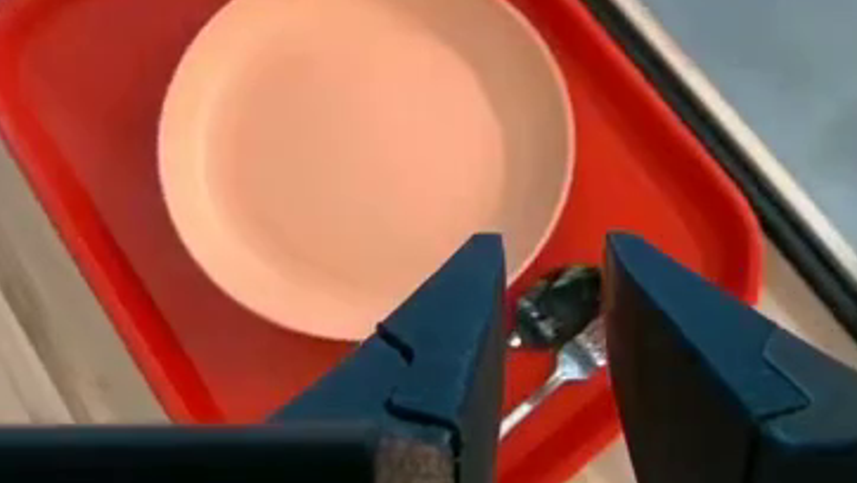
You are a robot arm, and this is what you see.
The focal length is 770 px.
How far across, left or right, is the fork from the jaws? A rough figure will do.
right 45 millimeters
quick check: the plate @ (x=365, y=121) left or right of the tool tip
left
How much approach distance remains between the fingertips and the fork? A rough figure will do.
~296 millimeters
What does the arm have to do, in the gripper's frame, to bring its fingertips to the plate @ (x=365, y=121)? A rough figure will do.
left 93 millimeters, down 116 millimeters and forward 382 millimeters
